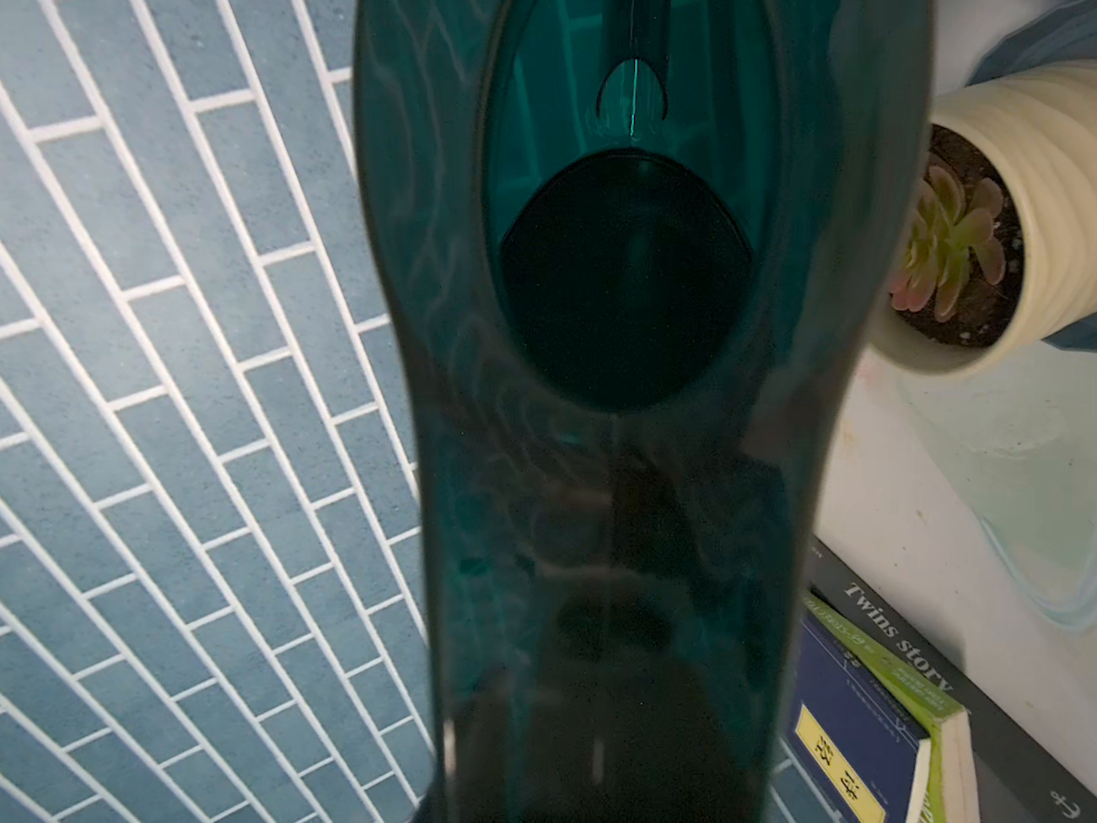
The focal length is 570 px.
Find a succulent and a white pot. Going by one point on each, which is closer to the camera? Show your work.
Succulent: at (953, 234), depth ≈ 22.8 cm
White pot: at (1088, 142), depth ≈ 19.6 cm
Depths: 19.6 < 22.8
Closer to the camera: white pot
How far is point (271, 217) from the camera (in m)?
0.374
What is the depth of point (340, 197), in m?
0.384
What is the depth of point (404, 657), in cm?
56.7
